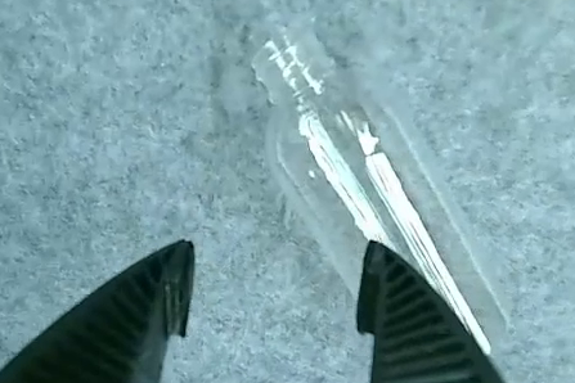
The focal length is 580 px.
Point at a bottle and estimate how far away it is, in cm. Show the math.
Location: (350, 170)
Edges: (315, 239), (426, 160)
Size in pixels = sqrt((426 - 315)^2 + (239 - 160)^2) = 136 px
Real size: about 4.5 cm
Depth = focal length * real size / size in pixels = 580 * 4.5 / 136 = 19.2 cm
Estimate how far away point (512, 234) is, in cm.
20.1
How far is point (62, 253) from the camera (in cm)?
19.9
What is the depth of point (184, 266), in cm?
11.9
